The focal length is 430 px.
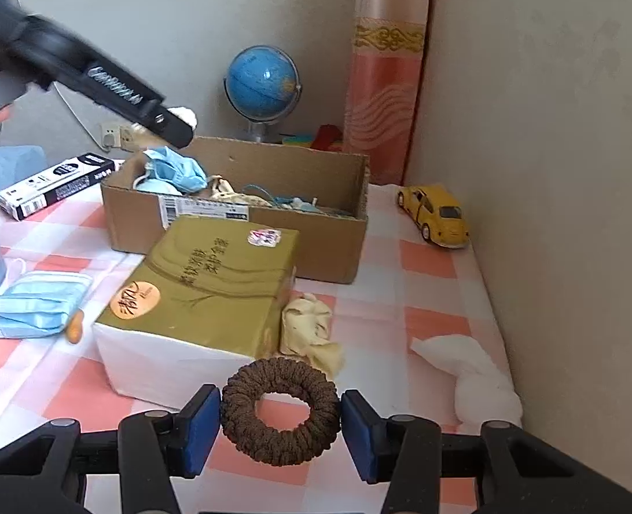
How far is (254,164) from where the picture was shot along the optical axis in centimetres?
44.6

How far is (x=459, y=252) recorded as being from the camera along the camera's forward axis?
1.417ft

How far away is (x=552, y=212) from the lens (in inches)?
11.13

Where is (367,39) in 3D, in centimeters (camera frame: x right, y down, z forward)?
(10.9, -43.9, 79.0)

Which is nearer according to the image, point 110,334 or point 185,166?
point 110,334

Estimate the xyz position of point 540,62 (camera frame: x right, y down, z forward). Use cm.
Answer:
(19.5, -17.0, 31.0)

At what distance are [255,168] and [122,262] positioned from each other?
17.1cm

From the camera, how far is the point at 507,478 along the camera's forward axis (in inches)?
2.54

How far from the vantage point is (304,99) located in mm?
1285

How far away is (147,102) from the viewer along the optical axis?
188 mm

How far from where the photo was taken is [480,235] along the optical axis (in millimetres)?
432

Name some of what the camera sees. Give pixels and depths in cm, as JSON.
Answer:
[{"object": "gold tissue pack", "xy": [203, 300], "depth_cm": 23.4}, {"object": "beige cloth", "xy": [310, 335], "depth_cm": 27.2}, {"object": "yellow toy car", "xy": [438, 216], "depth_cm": 43.0}, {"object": "black-white carton", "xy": [55, 183], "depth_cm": 45.3}, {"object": "box", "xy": [232, 241], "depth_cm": 28.7}, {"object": "brown scrunchie", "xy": [279, 410], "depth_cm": 24.7}]

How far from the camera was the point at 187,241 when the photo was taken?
0.924ft

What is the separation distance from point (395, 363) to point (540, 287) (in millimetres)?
122

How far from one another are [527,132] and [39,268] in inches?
17.96

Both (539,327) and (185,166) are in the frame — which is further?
(185,166)

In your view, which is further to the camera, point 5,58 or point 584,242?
point 584,242

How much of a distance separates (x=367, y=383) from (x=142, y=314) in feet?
0.48
